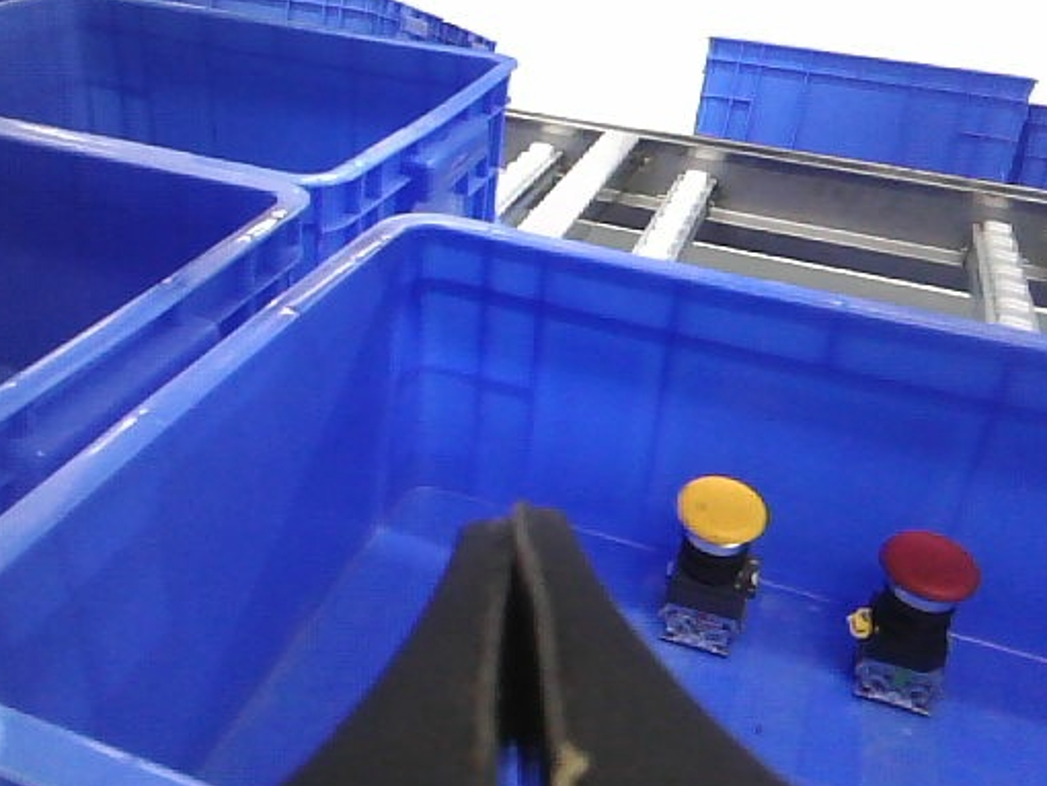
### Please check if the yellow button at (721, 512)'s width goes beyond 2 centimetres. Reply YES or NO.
YES.

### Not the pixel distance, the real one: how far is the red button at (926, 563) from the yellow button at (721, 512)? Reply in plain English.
About 8.2 centimetres.

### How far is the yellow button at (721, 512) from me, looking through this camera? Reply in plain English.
It's about 42.2 centimetres away.

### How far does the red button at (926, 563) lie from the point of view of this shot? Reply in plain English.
40.7 centimetres.

